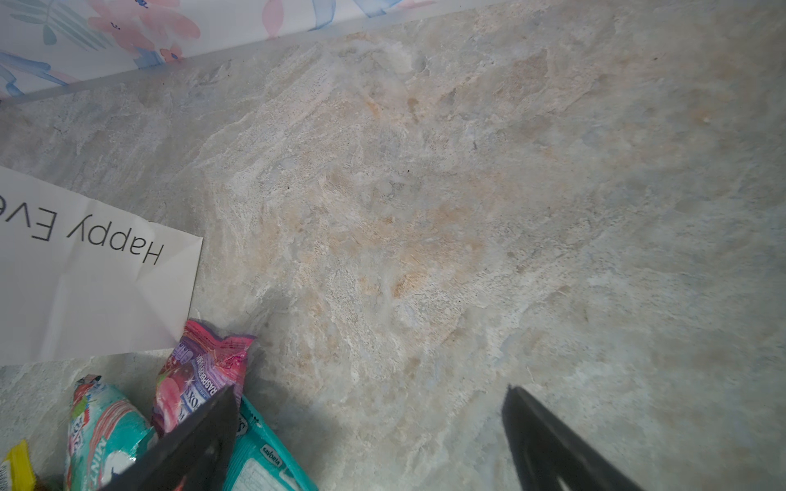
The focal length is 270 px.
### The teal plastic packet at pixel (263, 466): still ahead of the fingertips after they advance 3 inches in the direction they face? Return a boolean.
false

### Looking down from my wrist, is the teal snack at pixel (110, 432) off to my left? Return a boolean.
true

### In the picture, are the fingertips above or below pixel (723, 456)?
above

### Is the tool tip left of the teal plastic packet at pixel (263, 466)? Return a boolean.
false

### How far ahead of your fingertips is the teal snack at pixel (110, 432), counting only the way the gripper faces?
approx. 2.8 inches

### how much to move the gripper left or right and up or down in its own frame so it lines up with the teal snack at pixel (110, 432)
left: 8.4 inches and down: 5.4 inches

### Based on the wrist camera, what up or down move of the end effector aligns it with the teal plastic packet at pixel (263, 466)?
down: 5.8 inches

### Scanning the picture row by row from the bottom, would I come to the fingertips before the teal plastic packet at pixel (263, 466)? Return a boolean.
false

